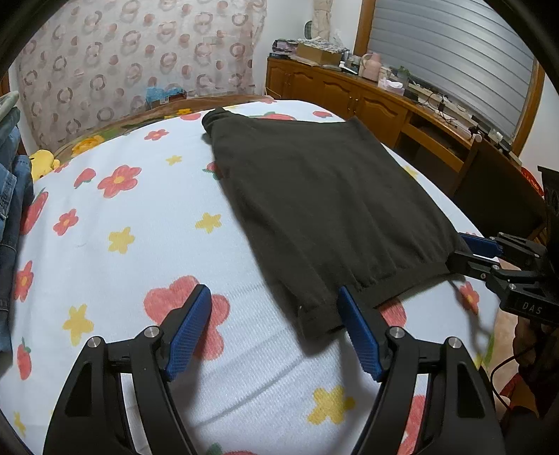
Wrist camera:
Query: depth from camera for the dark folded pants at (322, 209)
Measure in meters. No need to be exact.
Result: 0.16
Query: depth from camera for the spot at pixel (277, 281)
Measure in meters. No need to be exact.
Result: 0.13
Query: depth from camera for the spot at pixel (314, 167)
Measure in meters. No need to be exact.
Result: 0.19
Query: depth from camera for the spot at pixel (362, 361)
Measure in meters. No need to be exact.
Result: 0.07
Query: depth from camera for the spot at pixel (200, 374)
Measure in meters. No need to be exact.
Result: 0.09
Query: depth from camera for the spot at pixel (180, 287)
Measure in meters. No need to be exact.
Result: 0.12
